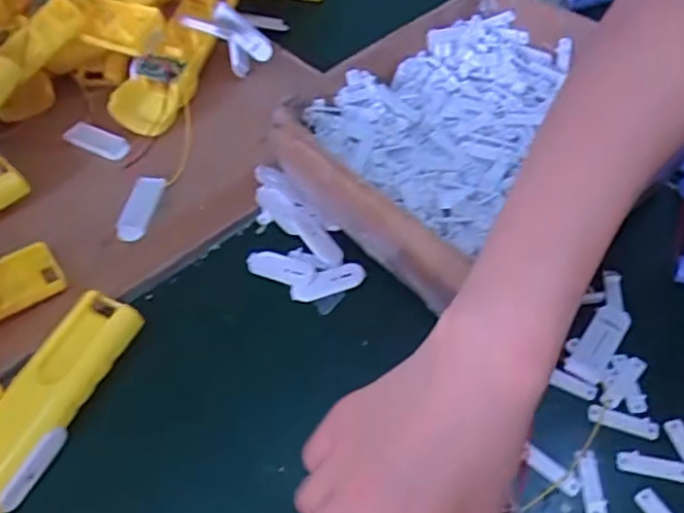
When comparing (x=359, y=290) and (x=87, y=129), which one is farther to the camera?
(x=87, y=129)

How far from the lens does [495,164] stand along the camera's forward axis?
44.5 centimetres

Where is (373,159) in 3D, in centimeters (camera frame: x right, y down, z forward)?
(2.1, -6.6, 42.7)

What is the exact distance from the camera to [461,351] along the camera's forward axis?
0.857 feet

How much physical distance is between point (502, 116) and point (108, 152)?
31.3 centimetres

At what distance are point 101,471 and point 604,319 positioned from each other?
0.32m

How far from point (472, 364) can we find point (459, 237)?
142 mm

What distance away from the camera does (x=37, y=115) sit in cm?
53.7

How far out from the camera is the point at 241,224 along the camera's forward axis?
46.3 centimetres

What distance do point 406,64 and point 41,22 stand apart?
0.968 ft

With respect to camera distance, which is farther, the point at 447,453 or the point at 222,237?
the point at 222,237

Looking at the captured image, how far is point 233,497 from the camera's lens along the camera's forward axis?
346 millimetres

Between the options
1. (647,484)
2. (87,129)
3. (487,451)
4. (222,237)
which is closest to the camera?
(487,451)

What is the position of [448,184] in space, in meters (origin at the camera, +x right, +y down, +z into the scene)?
(0.071, -0.048, 0.417)

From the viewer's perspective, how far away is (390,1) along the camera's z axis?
758 millimetres

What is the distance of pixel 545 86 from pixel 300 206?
207mm

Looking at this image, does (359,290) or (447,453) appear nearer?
(447,453)

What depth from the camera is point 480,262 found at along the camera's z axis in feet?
0.92

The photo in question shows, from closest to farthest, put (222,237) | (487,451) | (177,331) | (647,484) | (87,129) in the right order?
(487,451)
(647,484)
(177,331)
(222,237)
(87,129)

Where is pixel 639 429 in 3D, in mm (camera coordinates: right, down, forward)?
(170, 99, 358)

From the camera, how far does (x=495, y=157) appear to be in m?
0.45

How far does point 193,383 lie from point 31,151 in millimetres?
272

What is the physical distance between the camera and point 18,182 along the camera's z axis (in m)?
0.46
